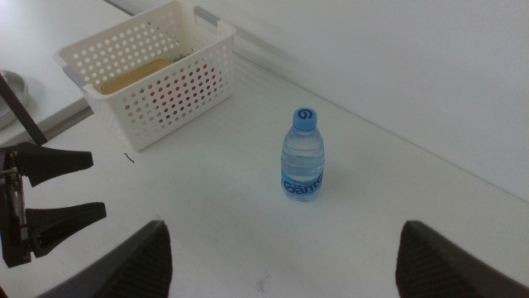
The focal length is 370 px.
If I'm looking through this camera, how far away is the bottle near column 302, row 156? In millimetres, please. 511 mm
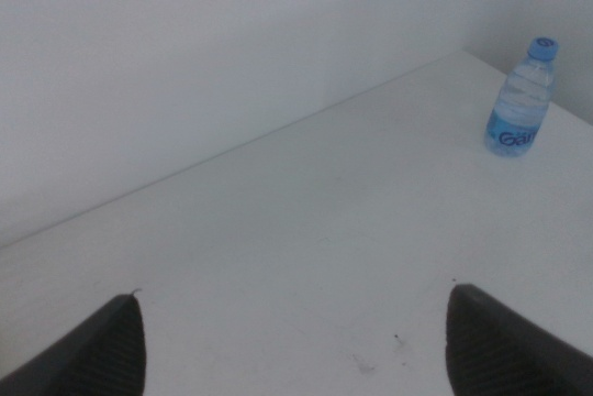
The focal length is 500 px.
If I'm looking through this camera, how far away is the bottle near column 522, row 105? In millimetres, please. 633 mm
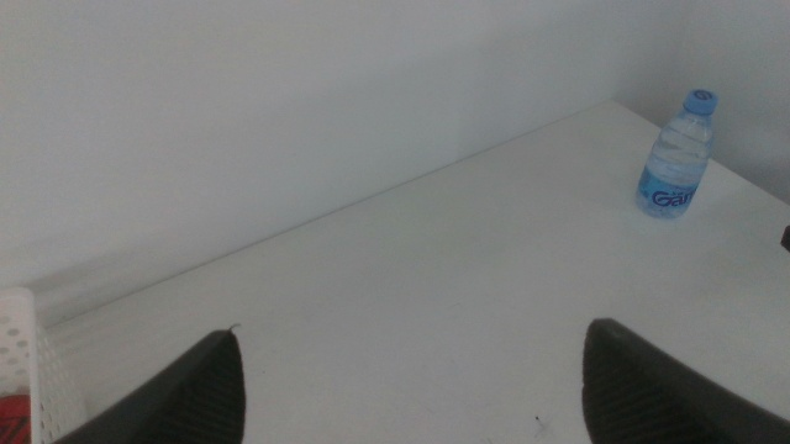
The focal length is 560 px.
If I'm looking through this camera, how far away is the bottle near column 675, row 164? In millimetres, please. 646 mm
